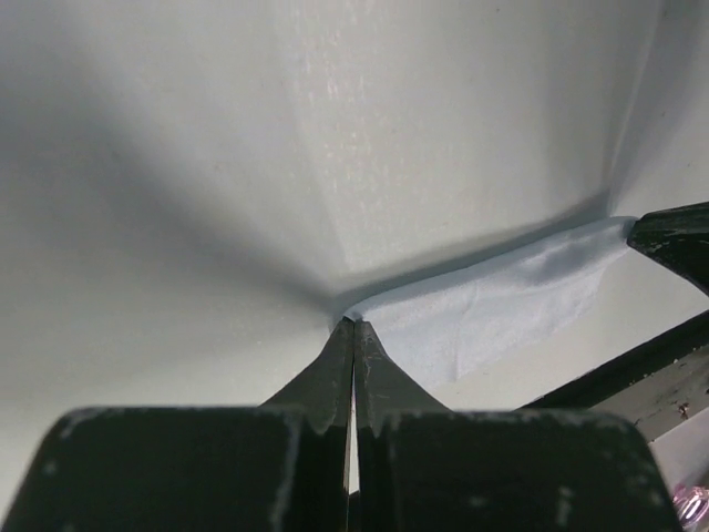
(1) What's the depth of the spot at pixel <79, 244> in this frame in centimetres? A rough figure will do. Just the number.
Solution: 11
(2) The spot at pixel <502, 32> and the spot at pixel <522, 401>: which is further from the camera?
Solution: spot at pixel <522, 401>
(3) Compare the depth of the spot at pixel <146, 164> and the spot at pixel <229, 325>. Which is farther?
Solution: spot at pixel <229, 325>
